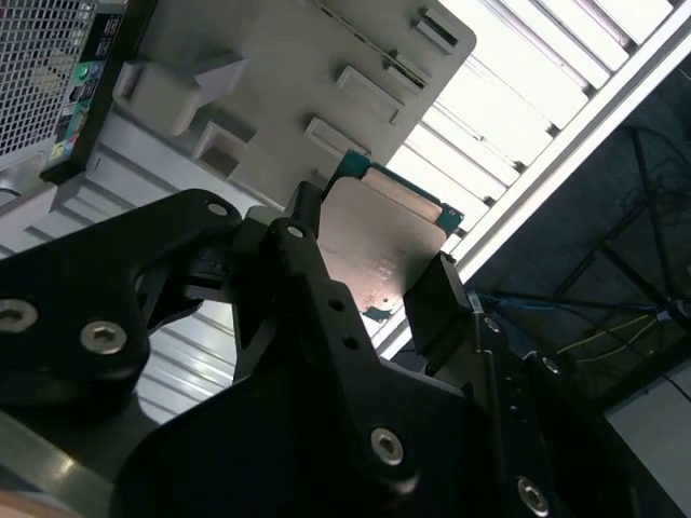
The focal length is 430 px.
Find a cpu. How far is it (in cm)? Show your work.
Location: (377, 242)
Opposite edges: (321, 203), (422, 270)
Apparent size = √((422 − 321)² + (270 − 203)²) = 121 px
True size ≈ 4.1 cm
Depth = focal length × true size ÷ apparent size = 430 × 4.1 ÷ 121 = 14.6 cm
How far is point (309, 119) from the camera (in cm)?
35.6
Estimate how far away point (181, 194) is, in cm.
10.3
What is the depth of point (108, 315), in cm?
6.5
